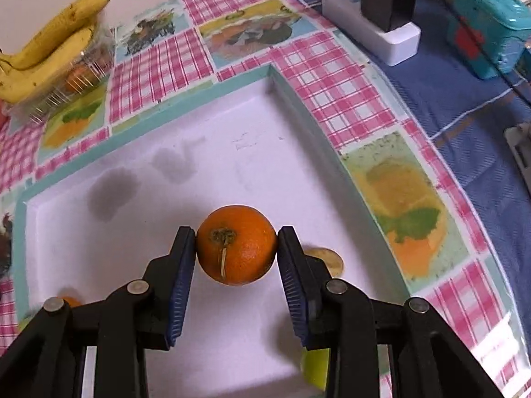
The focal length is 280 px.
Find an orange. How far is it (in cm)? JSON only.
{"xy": [237, 250], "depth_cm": 10.1}
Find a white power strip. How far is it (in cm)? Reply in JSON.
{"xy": [369, 28], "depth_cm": 22.3}
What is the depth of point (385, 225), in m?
0.166
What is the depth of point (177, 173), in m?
0.225
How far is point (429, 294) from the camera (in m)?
0.135
